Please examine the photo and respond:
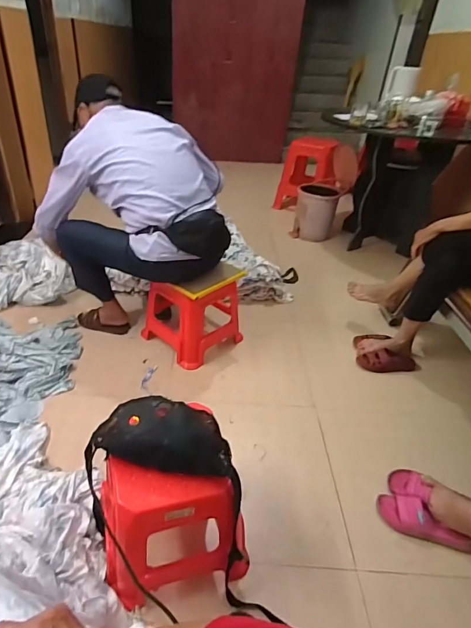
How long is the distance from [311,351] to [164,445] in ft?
3.287

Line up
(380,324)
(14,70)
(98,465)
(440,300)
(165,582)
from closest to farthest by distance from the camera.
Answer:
(165,582)
(98,465)
(440,300)
(380,324)
(14,70)

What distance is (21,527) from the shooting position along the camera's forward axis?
83.1cm

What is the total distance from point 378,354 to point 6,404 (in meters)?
1.367

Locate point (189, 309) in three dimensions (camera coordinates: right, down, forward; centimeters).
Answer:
(-17.5, -1.0, 141.9)

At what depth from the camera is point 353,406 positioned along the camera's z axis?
4.614 ft

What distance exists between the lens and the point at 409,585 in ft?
3.092

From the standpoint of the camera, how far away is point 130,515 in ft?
2.396

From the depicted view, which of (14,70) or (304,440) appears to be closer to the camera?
(304,440)

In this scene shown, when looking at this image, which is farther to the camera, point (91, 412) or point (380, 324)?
point (380, 324)

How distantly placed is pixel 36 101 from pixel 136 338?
1780mm

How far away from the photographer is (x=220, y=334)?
158.7 cm

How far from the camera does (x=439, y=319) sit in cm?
158.4

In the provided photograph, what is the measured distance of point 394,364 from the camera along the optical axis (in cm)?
158.5

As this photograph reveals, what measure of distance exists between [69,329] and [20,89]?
5.209ft

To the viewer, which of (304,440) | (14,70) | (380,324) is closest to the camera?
(304,440)

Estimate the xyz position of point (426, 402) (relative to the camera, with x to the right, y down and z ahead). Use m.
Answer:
(0.651, 0.311, 1.426)

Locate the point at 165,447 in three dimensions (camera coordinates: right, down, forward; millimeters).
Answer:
(-145, 269, 770)

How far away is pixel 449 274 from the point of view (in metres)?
1.434

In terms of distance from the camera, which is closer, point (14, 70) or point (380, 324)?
point (380, 324)

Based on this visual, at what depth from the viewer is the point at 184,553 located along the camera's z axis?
942 millimetres

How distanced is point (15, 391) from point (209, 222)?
88.3 centimetres

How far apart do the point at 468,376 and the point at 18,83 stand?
2717mm
